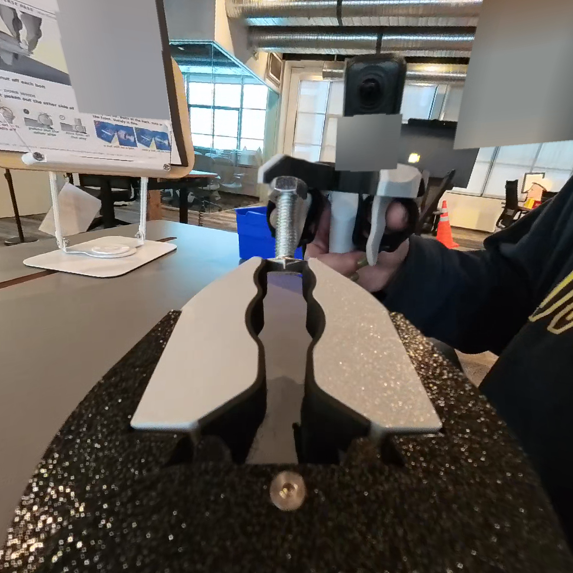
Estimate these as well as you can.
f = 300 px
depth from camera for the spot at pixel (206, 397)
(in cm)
6.9 cm
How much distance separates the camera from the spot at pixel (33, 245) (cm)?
56.7 cm
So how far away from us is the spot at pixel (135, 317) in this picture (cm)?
36.7 cm
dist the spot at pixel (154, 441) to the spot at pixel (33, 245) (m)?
0.692 m
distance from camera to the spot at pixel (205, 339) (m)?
0.084 m
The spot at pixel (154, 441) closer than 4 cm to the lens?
No
